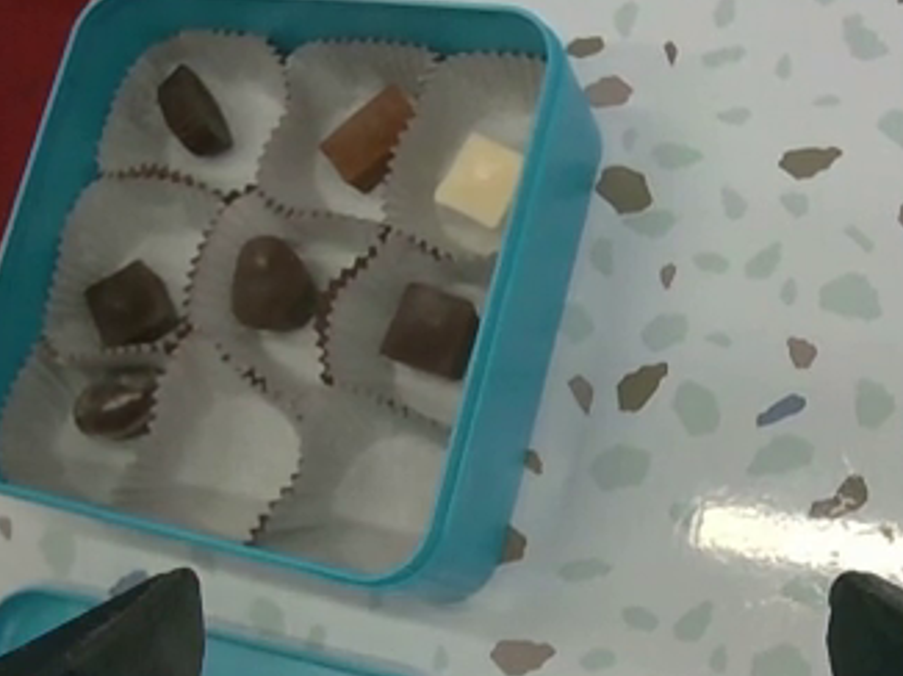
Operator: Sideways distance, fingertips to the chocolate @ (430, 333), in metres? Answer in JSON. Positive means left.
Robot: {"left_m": 0.030}
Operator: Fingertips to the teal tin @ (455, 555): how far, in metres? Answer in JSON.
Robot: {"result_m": 0.178}
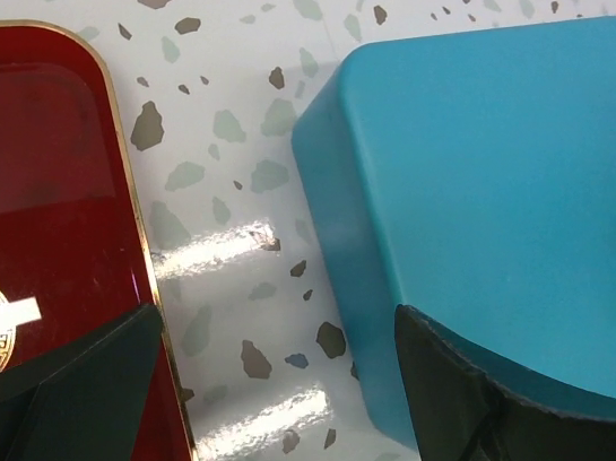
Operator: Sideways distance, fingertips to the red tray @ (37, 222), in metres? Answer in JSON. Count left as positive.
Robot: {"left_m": 0.105}
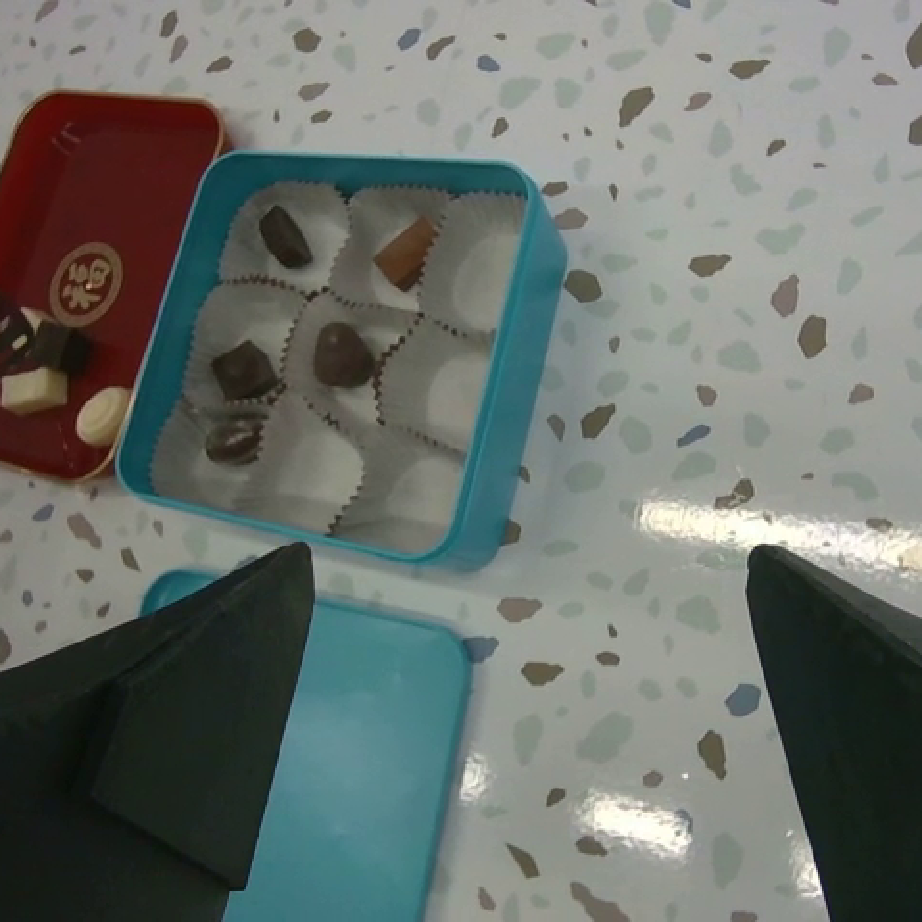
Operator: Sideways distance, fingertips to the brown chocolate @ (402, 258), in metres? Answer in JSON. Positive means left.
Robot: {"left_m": 0.068}
